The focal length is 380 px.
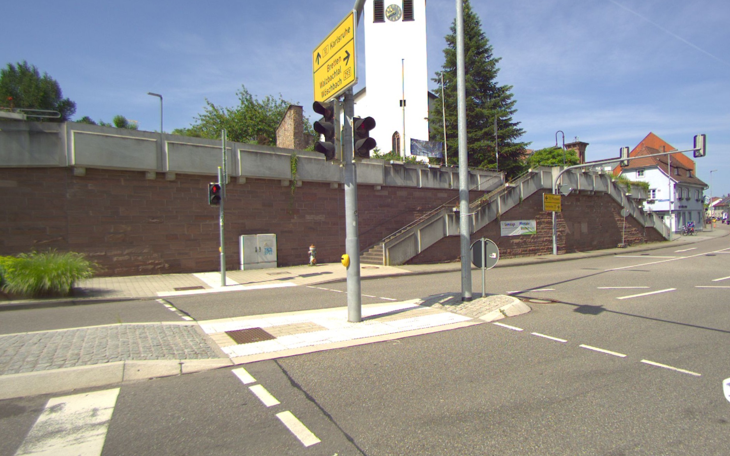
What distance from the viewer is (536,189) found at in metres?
23.4

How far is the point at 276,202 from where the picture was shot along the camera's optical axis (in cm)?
1621

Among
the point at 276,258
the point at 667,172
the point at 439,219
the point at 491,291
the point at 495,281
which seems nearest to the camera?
the point at 491,291

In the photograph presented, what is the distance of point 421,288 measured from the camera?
9735 mm

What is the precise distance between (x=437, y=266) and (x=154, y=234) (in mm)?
10621

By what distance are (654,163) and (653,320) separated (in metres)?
48.4

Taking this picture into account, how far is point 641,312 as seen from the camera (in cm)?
676

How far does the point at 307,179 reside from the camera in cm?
1719

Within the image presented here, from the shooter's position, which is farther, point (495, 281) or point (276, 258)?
point (276, 258)

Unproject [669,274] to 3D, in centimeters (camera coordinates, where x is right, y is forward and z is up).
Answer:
(989, 1235, -145)

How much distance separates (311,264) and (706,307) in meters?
12.2

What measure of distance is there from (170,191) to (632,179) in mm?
41310

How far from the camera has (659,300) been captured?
8.00 meters

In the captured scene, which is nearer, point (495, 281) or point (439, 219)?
point (495, 281)

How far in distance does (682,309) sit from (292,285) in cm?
877

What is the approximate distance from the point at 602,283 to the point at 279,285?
8882 mm

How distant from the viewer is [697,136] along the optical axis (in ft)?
60.4

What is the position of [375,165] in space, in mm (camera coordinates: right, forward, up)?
(516, 19089, 2979)

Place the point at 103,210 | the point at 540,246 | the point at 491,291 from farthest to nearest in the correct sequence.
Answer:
the point at 540,246 → the point at 103,210 → the point at 491,291

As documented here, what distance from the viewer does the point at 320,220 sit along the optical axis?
17682 mm

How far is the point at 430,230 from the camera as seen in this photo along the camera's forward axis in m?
17.8

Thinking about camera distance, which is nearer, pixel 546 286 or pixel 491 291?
pixel 491 291

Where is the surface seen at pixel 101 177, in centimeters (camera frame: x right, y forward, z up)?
(-839, 1235, 156)
